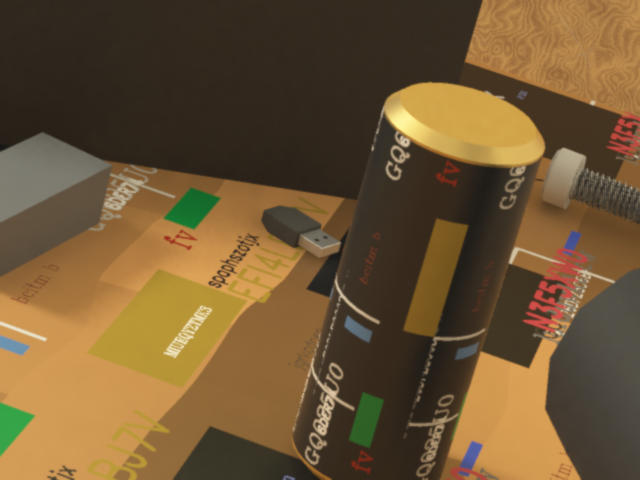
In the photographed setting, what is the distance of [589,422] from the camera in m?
0.676

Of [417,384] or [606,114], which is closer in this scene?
[417,384]

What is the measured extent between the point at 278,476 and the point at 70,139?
22.9cm

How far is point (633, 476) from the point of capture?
2.127 ft

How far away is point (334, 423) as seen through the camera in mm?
793

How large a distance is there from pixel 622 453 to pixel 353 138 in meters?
0.360

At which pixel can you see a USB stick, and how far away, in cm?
(298,230), 95.2 cm

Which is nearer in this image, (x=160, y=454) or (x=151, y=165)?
(x=160, y=454)

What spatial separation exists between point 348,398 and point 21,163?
0.614ft

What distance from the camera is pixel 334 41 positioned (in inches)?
38.30

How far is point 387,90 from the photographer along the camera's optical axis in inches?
38.85

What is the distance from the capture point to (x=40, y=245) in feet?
2.938

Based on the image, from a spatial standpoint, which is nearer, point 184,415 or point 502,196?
point 502,196

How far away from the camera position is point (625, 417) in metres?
0.661

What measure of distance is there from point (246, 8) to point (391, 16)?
0.194 ft

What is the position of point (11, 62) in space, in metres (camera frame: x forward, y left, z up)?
(0.958, 0.123, 0.071)

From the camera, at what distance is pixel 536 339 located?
0.937 meters

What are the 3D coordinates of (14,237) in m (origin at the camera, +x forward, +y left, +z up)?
(0.874, 0.111, 0.001)
